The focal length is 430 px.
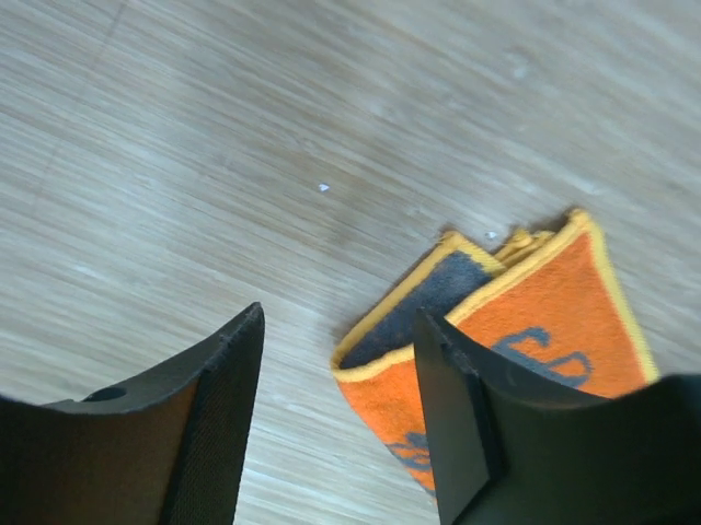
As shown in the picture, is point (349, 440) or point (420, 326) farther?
point (349, 440)

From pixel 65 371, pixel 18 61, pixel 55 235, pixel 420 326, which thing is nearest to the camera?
pixel 420 326

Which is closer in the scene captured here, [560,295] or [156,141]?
[156,141]

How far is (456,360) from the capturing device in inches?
3.77

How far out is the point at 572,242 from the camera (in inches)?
7.81

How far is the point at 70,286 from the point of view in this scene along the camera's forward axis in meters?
0.20

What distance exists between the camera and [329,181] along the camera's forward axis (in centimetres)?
19.0

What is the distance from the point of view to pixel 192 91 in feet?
0.58

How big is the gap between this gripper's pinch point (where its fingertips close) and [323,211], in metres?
0.06

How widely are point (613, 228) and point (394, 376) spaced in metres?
0.13

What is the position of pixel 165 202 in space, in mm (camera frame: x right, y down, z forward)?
(-82, -27, 190)

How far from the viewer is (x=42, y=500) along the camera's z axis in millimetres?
44

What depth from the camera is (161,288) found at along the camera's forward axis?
202 mm

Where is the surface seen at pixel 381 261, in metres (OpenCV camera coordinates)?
(0.014, -0.001, 0.203)

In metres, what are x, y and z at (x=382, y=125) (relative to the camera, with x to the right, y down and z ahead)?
(0.013, -0.060, 0.184)

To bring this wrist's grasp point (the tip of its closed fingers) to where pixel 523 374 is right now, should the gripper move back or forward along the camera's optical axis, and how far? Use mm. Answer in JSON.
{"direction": "back", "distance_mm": 62}

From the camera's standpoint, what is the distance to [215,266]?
20.0cm

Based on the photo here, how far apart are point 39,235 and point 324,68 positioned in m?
0.15

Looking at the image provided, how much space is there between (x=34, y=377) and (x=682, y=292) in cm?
33.0

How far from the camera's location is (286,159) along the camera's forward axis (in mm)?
187

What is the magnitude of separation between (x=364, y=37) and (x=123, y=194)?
123 mm

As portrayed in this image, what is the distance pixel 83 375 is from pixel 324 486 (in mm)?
141

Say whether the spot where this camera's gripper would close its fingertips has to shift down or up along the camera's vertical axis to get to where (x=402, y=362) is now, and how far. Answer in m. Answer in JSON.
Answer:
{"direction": "down", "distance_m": 0.026}

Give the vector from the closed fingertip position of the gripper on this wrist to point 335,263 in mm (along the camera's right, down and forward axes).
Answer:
(-4, -19, 53)

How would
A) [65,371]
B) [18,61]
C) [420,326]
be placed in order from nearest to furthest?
[420,326] → [18,61] → [65,371]

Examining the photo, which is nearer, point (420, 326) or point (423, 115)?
point (420, 326)

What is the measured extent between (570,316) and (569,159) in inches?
2.95
